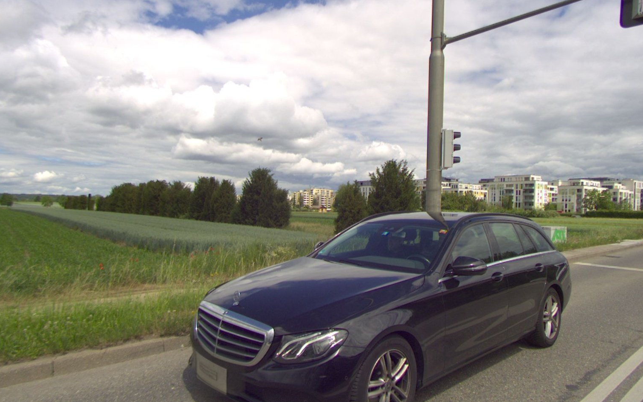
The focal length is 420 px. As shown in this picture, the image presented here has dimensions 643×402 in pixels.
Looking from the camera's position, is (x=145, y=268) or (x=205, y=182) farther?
(x=205, y=182)

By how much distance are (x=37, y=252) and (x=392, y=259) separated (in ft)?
60.9

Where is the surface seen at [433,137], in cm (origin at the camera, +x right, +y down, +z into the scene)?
(266, -145, 1018)

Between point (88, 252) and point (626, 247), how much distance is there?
22.7m

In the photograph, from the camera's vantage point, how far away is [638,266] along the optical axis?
11.6 metres

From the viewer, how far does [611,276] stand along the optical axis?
9.83m

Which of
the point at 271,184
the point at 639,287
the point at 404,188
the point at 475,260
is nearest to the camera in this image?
the point at 475,260

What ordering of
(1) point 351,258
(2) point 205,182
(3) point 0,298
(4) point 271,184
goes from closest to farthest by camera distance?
(1) point 351,258 → (3) point 0,298 → (4) point 271,184 → (2) point 205,182

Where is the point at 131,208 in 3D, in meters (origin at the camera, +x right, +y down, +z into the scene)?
(-33.31, 1.16, 72.41)

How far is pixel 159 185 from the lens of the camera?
199 ft

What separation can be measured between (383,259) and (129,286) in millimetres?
9013

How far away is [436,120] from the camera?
33.3ft

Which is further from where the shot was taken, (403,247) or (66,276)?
(66,276)

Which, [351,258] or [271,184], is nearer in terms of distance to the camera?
[351,258]

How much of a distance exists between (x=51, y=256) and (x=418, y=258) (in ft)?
55.4

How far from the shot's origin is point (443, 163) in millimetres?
10171

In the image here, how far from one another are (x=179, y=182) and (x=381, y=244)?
5480cm

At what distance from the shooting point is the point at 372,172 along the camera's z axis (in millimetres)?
27334

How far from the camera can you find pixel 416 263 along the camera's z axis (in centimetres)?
471

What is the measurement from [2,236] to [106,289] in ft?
65.9

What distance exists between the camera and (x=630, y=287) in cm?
863

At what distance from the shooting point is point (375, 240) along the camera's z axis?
5016 millimetres

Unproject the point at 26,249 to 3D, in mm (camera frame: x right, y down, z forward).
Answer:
(-14541, 2293, 20154)
